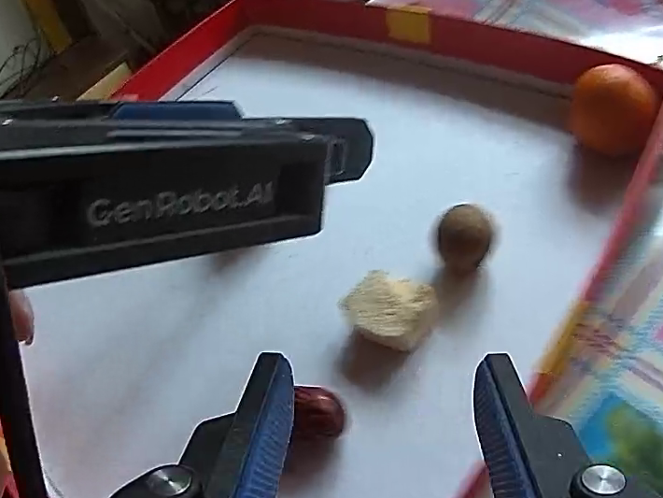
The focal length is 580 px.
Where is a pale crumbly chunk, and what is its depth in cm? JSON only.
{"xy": [393, 311], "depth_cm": 17.4}
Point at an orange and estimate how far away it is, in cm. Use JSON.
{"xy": [611, 117], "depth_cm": 19.7}
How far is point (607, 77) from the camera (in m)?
0.199
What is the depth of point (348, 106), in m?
0.272
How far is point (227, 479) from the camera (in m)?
0.078
